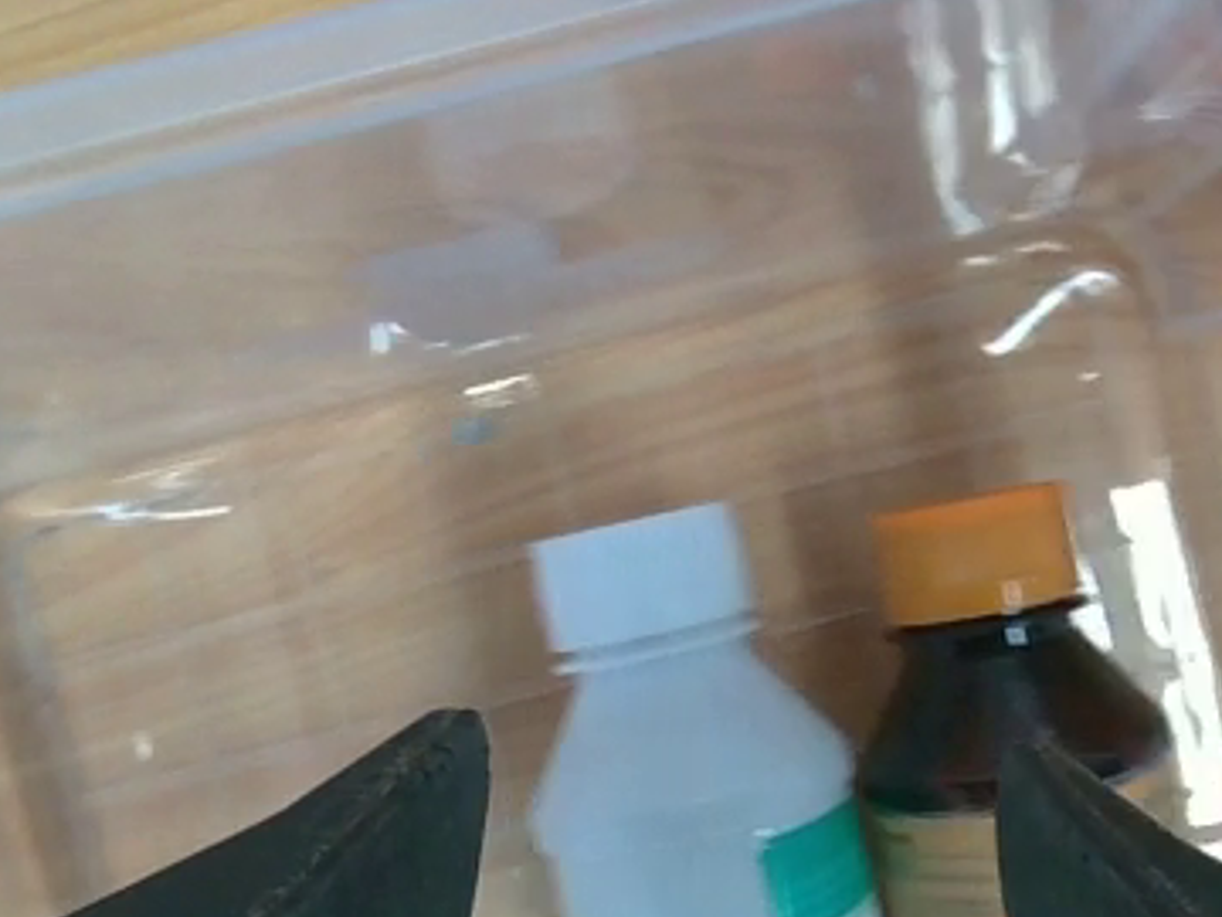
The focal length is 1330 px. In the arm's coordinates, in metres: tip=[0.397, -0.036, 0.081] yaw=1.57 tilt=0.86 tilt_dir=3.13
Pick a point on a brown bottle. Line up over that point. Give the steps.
Brown bottle: at (982, 596)
Where the gripper would land: (737, 729)
Error right in the picture ≈ 0.033 m
Error up in the picture ≈ 0.019 m
Picture right, in the arm's axes = (cos(yaw), sin(yaw)) = (cos(1.57), sin(1.57)) = (0.001, 1.000)
Picture up, in the arm's axes = (-sin(yaw), cos(yaw)) = (-1.000, 0.001)
Move = error right × picture right + error up × picture up = 0.033 × (0.001, 1.000) + 0.019 × (-1.000, 0.001) = (-0.019, 0.033) m
Target = tip + move = (0.397, -0.036) + (-0.019, 0.033) = (0.378, -0.003) m
Distance to move = √((-0.019)² + 0.033²) = 0.038 m
Lined up before the move (within 0.02 m)? 0.038 ≥ 0.02, so no
